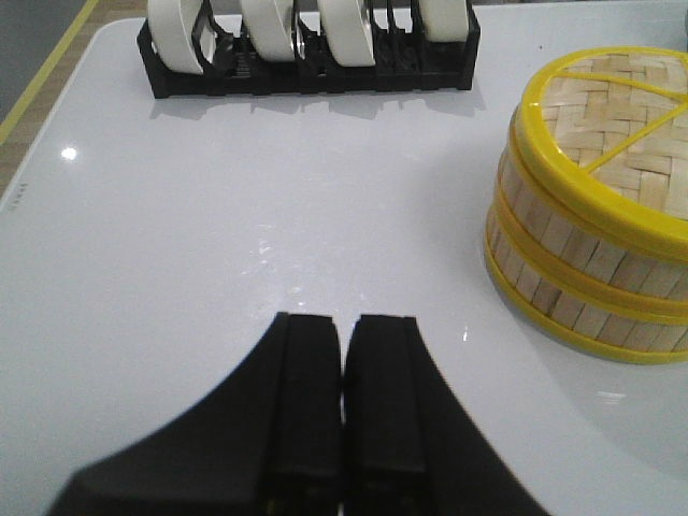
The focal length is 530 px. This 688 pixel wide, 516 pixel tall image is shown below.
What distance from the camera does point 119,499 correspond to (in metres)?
0.062

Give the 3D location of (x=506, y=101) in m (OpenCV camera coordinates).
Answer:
(0.199, -0.162, 0.649)

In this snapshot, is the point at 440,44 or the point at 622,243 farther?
the point at 440,44

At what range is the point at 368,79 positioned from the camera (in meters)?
0.656

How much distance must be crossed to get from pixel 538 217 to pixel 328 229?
0.198m

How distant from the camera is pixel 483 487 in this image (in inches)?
2.76

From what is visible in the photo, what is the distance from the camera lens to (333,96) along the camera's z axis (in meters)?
0.664

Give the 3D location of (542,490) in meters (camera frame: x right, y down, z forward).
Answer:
(0.130, 0.168, 0.349)

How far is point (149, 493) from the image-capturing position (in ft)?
0.204

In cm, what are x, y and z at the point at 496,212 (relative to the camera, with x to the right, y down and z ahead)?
(12.8, -1.8, 44.6)

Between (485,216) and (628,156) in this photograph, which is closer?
(628,156)

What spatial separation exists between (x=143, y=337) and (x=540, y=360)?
317 millimetres

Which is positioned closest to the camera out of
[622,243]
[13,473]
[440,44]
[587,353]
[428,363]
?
[428,363]

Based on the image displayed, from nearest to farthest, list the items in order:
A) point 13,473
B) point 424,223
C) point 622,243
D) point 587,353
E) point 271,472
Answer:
point 271,472 < point 622,243 < point 13,473 < point 587,353 < point 424,223

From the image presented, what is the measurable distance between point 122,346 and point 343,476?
39.9 centimetres

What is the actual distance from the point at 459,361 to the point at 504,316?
60 millimetres

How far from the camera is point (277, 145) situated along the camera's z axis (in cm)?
60.0

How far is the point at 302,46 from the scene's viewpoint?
677 millimetres

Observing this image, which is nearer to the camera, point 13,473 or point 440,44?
point 13,473

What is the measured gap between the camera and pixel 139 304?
0.454 metres

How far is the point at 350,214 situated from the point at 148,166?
0.235 m

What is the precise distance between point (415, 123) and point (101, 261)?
1.216 ft

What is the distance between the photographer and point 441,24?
0.623 meters
